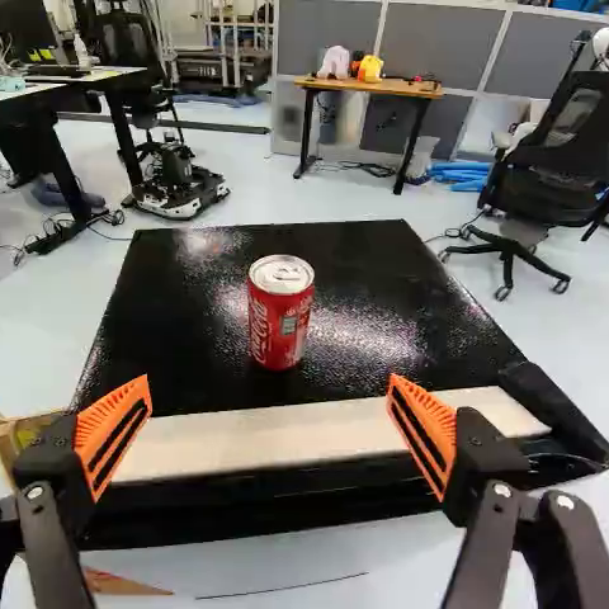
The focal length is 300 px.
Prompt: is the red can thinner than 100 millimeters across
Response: Yep.

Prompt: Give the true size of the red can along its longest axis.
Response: 111 millimeters.

